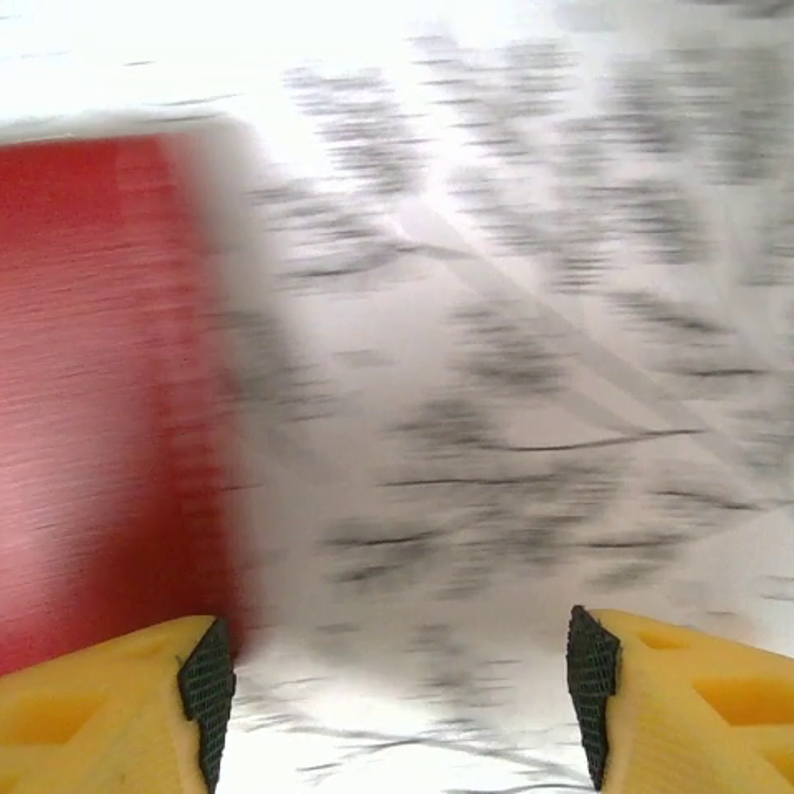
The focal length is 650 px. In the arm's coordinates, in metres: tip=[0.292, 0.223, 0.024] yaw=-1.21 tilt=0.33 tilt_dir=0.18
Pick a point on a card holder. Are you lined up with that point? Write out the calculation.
Card holder: at (27, 379)
Going straight down, the gripper lands at: (395, 605)
Error right in the picture ≈ -0.048 m
Error up in the picture ≈ 0.040 m
Picture right, in the arm's axes = (cos(yaw), sin(yaw)) = (cos(-1.21), sin(-1.21)) = (0.353, -0.936)
Picture up, in the arm's axes = (-sin(yaw), cos(yaw)) = (0.936, 0.353)
Move = error right · picture right + error up · picture up = -0.048 · (0.353, -0.936) + 0.040 · (0.936, 0.353) = (0.020, 0.059) m
Goal = tip + move = (0.292, 0.223) + (0.020, 0.059) = (0.312, 0.282) m
Distance to move = √(0.020² + 0.059²) = 0.062 m
Lined up (within 0.02 m)? 0.062 ≥ 0.02, so no
